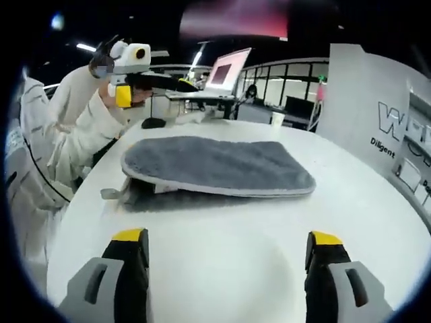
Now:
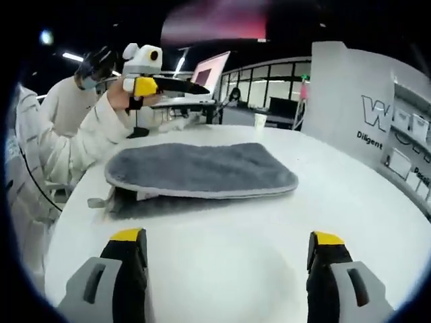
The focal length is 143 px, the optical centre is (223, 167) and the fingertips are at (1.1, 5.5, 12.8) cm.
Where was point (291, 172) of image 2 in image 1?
[309, 175]
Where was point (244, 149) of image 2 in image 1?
[264, 147]
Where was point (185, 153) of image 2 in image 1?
[206, 147]
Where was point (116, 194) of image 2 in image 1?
[132, 185]
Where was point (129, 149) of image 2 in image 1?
[147, 140]
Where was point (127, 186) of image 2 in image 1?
[145, 178]
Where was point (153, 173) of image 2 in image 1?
[172, 165]
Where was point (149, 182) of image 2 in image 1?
[168, 174]
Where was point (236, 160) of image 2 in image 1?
[257, 158]
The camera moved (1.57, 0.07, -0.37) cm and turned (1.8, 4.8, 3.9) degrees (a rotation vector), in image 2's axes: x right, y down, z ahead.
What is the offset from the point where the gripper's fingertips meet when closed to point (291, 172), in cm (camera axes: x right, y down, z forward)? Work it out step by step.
Match in image 1: (309, 175)
Lens distortion: too large to triangulate
Depth by eye ~ 26.3 cm
Right of the camera ~ 13.5 cm
Down from the camera ~ 1.0 cm
Offset = (right, down, depth) - fingertips = (13.5, 1.0, 26.3) - (1.1, 5.5, 12.8) = (12.4, -4.5, 13.5) cm
Would the fingertips close on that exact spot? no
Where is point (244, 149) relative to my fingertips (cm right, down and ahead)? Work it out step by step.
Match in image 1: (264, 147)
Lens distortion: small
Corrected for the turn = (264, 147) rotated by (-1.8, -4.8, -3.9) degrees = (250, 150)
Shift in x = 250 - 244 = 6 px, too small to triangulate
Depth by eye ~ 33.7 cm
Right of the camera ~ 5.1 cm
Down from the camera ~ -4.4 cm
Offset = (right, down, depth) - fingertips = (5.1, -4.4, 33.7) - (1.1, 5.5, 12.8) = (4.0, -9.9, 20.9) cm
Would the fingertips close on that exact spot? no
